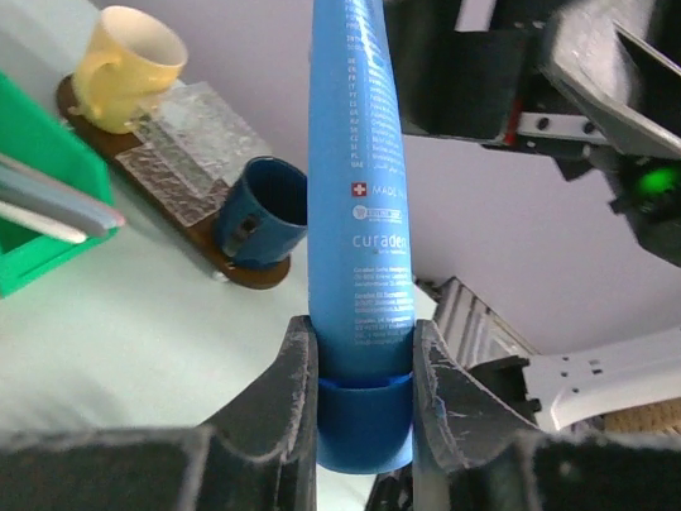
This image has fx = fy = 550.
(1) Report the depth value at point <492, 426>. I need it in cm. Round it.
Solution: roughly 7 centimeters
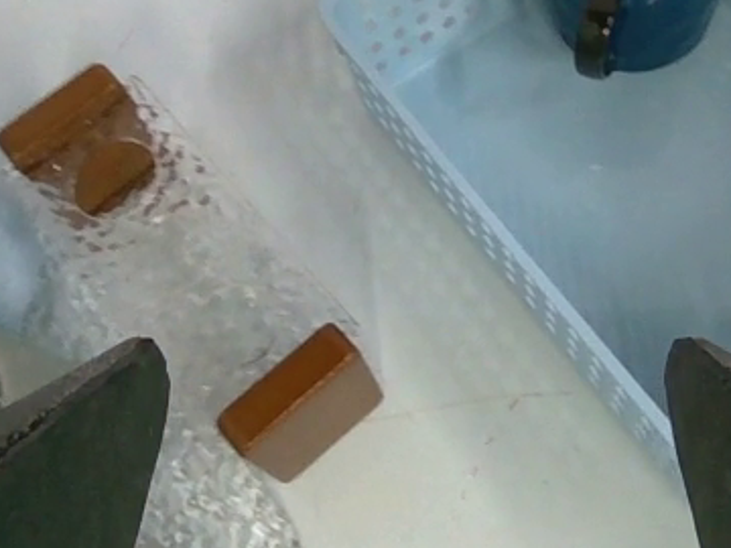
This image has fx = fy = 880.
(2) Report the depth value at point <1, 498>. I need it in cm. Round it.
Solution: roughly 10 centimeters
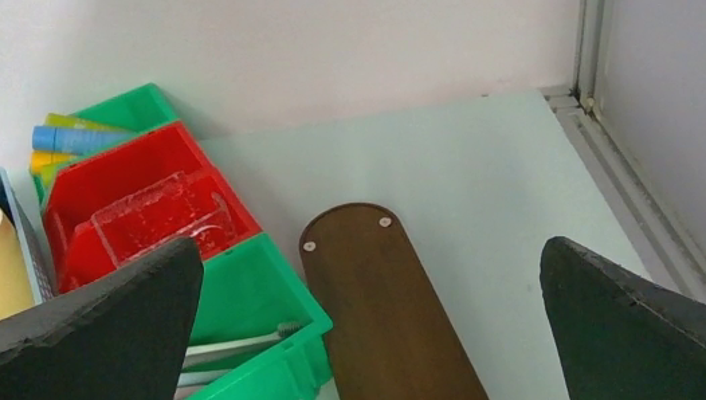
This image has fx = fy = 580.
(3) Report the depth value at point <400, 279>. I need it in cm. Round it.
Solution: roughly 52 centimeters
